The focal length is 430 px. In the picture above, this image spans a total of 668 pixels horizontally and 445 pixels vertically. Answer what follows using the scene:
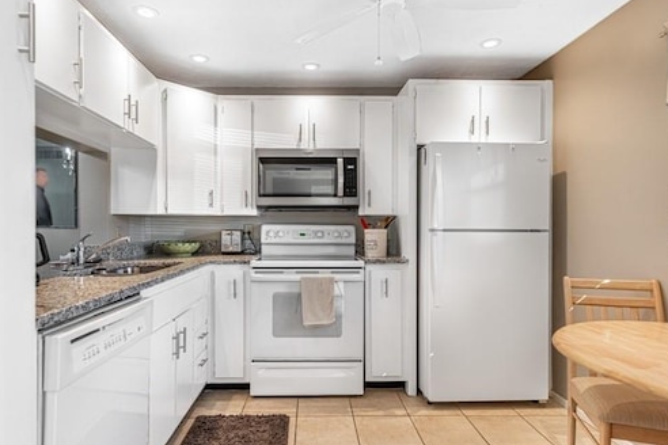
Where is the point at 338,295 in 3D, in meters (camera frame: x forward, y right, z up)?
(3.03, 0.03, -0.51)

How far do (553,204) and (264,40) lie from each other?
2.29 metres

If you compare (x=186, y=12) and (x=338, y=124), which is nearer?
(x=186, y=12)

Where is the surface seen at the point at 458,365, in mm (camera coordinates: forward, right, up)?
(2898, 827, -960)

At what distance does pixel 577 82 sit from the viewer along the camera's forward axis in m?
2.86

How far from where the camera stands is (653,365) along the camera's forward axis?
4.15ft

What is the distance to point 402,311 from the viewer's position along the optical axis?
315cm

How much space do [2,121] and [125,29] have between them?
2.00 m

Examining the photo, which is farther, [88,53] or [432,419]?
[432,419]

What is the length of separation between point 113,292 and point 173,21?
176cm

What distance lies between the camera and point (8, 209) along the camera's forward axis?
98 centimetres

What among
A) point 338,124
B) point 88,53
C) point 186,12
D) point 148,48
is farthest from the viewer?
point 338,124

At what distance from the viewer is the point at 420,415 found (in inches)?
109

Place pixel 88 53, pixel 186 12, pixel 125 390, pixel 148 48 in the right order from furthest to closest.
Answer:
pixel 148 48 > pixel 186 12 > pixel 88 53 > pixel 125 390

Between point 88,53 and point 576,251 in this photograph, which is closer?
point 88,53

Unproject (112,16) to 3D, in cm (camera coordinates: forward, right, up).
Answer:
(248, -128, 119)

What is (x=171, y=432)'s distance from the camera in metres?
2.22

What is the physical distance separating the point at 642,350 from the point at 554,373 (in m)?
1.87

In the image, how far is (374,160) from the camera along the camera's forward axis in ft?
11.4

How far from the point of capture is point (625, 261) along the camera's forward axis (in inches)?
94.5

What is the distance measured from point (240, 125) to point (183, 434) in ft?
7.35

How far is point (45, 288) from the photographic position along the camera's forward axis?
164cm

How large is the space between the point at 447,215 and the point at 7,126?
2432 millimetres
